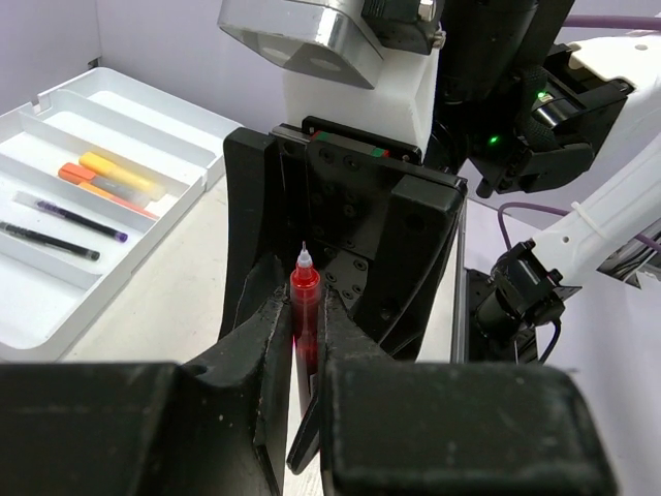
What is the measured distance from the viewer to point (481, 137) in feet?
0.76

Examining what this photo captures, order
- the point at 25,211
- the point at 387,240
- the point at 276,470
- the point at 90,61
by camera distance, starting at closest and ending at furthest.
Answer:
1. the point at 276,470
2. the point at 387,240
3. the point at 25,211
4. the point at 90,61

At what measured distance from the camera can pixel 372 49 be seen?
120 millimetres

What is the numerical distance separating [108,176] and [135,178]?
0.110 ft

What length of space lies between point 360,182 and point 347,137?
1.8cm

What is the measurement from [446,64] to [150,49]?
726mm

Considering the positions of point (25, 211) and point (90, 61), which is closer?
point (25, 211)

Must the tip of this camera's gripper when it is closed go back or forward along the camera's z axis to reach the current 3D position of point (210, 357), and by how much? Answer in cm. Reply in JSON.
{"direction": "back", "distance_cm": 6.6}

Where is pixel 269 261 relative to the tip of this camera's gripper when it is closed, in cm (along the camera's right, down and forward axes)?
(-1.7, -1.2, 2.3)

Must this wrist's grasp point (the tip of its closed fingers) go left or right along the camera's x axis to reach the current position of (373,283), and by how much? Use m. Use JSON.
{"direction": "right", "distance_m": 0.024}

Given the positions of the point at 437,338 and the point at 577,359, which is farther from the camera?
the point at 577,359

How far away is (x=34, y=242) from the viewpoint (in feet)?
1.49

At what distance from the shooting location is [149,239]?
476mm

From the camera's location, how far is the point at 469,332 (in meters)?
0.54

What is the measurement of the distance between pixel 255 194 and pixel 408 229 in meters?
0.06

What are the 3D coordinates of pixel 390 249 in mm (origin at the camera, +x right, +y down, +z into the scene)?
(24, -1, 141)

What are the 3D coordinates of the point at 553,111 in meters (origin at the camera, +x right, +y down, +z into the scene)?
(0.123, -0.075, 0.215)

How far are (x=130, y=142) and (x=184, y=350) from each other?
0.36m

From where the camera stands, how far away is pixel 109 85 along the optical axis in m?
0.68

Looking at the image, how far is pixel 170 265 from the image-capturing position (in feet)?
1.61

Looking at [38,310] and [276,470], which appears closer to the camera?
[276,470]

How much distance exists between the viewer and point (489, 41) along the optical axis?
0.542 feet

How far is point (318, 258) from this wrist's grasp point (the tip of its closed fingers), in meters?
0.04

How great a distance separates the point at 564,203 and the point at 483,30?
67.5 centimetres

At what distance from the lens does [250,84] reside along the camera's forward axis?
723mm

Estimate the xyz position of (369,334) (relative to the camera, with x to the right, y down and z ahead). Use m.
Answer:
(0.018, 0.032, 0.158)

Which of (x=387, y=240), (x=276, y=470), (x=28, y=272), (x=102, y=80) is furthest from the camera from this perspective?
(x=102, y=80)
